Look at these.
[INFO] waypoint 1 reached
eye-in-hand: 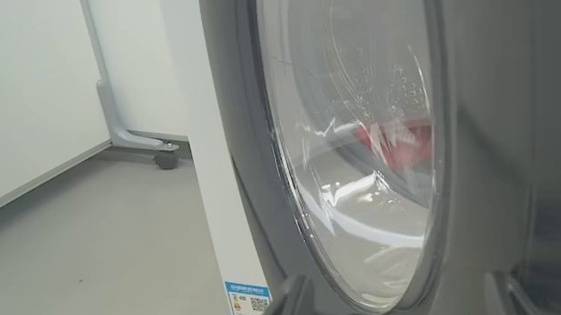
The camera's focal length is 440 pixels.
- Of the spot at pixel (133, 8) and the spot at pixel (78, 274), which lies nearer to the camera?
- the spot at pixel (78, 274)
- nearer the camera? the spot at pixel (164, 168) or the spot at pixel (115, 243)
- the spot at pixel (115, 243)
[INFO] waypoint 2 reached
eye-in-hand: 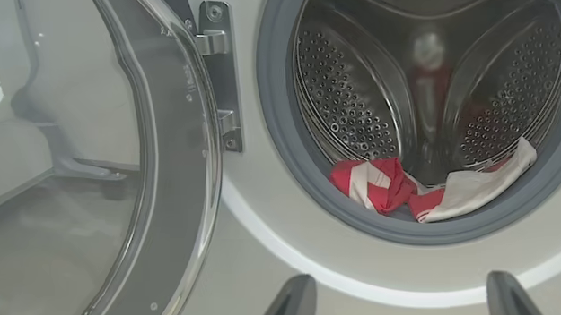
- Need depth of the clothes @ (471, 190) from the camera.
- about 18.5 in
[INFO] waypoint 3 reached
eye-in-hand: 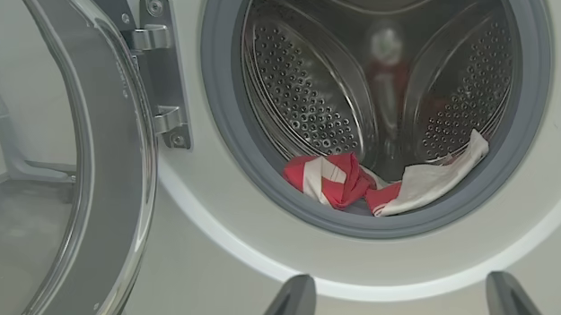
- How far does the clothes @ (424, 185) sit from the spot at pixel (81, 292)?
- about 13.8 in
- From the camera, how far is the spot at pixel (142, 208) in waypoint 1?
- about 44.8 in
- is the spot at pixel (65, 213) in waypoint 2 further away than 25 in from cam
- no
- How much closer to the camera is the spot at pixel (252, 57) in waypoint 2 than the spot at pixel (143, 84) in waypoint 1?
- 33.0 in
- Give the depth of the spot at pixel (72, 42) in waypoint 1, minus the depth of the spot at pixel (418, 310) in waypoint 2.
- 29.7 in
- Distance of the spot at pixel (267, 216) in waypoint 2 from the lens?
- about 19.5 in
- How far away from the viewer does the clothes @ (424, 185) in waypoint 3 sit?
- about 19.2 in
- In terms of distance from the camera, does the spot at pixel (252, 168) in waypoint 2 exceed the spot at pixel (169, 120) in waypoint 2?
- yes
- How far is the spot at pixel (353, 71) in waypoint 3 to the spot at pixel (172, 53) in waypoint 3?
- about 13.8 in
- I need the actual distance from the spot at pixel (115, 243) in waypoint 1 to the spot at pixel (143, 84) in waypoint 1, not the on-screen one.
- about 18.1 in
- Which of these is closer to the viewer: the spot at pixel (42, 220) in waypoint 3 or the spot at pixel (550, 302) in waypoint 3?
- the spot at pixel (42, 220) in waypoint 3
